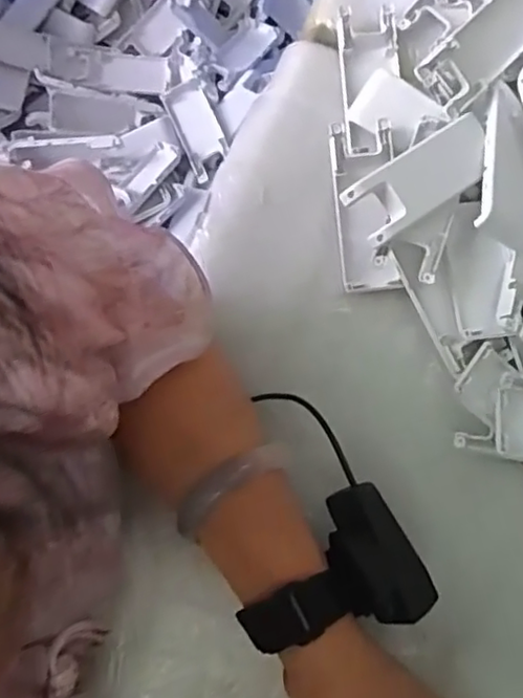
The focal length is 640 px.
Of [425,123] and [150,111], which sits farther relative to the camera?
[150,111]

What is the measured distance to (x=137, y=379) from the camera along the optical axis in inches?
12.31

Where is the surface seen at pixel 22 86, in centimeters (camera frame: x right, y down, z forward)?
(-23.9, -26.5, 64.6)

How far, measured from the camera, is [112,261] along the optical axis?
0.30 meters

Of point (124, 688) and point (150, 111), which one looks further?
point (150, 111)

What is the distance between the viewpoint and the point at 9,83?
0.65 meters

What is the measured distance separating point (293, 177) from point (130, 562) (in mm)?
264

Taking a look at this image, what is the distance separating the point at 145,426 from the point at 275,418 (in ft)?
0.27

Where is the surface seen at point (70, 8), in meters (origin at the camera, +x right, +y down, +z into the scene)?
(-0.195, -0.351, 0.654)

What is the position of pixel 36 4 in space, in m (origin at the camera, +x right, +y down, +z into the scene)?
(-0.226, -0.348, 0.642)

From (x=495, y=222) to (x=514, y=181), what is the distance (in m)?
0.03

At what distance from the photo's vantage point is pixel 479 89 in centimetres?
38.2

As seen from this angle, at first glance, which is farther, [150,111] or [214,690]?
[150,111]

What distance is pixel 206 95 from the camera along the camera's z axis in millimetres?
598

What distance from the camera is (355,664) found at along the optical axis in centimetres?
30.1

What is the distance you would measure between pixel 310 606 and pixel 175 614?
0.12 meters

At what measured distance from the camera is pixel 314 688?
11.83 inches

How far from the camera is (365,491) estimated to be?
341mm

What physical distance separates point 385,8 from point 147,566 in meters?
0.39

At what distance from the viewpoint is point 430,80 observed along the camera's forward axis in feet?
1.31

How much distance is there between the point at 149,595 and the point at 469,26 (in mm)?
397
